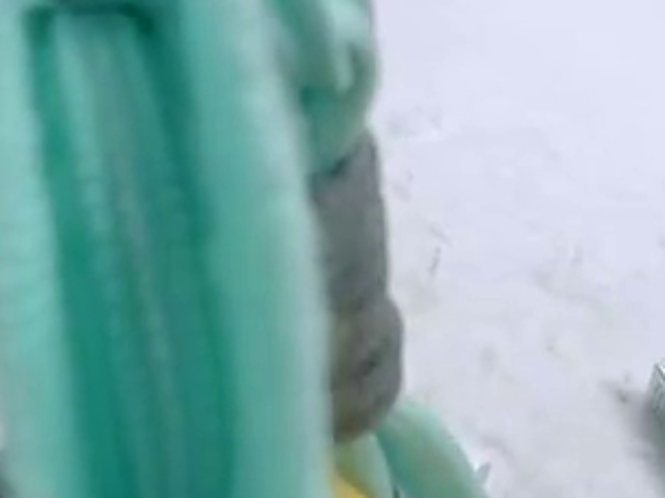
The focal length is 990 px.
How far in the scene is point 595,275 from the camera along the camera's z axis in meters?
0.364

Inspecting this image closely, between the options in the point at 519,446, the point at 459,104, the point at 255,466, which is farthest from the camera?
the point at 459,104

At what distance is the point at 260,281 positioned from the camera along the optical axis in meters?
0.113

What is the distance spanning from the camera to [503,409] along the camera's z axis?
1.042ft

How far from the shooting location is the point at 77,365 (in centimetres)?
11.3

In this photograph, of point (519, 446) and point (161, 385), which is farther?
point (519, 446)

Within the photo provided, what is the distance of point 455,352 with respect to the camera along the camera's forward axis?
0.334 m

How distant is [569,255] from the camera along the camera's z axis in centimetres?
37.1

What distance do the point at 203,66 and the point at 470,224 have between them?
0.273m

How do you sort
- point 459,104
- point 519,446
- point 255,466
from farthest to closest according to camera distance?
point 459,104 > point 519,446 > point 255,466

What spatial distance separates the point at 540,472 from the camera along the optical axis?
0.985 ft

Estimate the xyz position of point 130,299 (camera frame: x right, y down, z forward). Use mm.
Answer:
(-24, 6, 115)

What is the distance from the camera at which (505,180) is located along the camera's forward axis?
15.86 inches

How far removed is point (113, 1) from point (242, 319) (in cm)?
4.5

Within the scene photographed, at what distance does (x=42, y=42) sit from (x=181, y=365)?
0.044 metres

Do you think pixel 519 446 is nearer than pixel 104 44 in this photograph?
No

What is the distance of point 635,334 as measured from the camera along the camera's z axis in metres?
0.344

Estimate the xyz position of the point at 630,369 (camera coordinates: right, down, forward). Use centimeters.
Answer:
(9.3, 3.8, 33.2)

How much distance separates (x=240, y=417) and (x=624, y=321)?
10.18 inches

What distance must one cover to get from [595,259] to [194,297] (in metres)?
0.277

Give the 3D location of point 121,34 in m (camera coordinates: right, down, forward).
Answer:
(-0.027, -0.027, 0.123)

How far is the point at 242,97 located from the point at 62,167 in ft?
0.076
